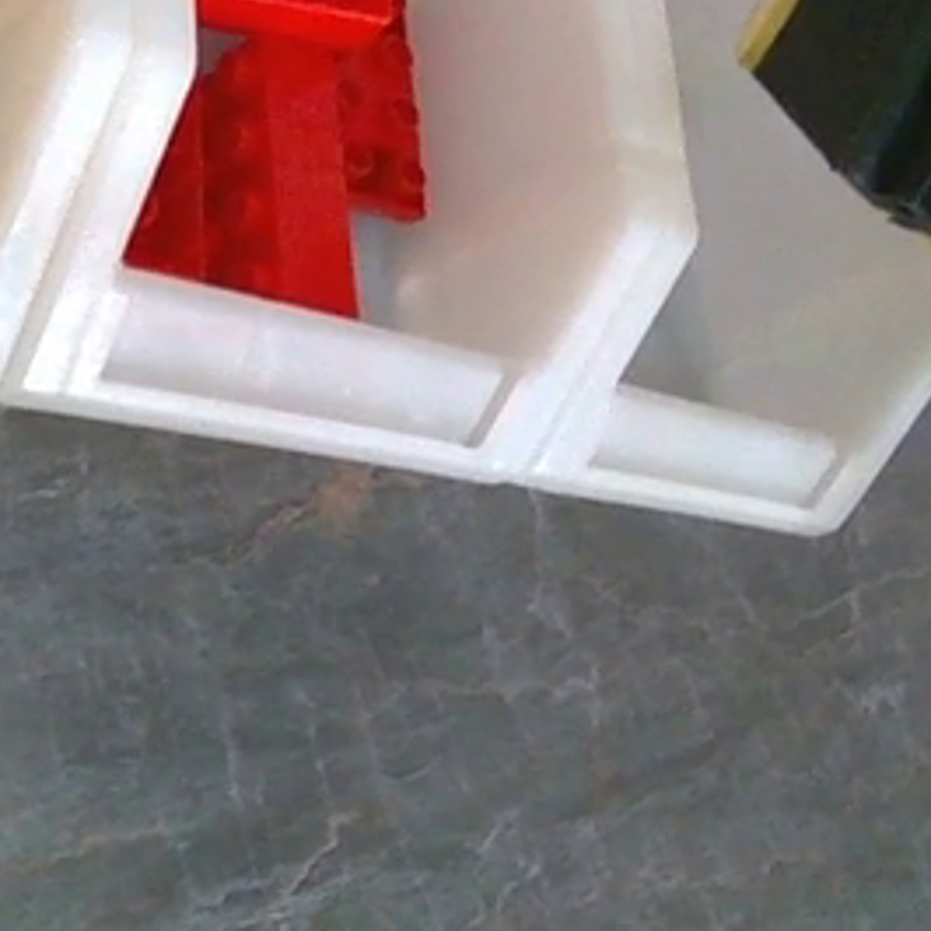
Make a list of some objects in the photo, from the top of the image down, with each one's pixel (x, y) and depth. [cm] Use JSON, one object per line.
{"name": "red toy brick", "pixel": [278, 215], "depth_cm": 27.8}
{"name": "red toy brick", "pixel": [169, 239], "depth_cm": 27.3}

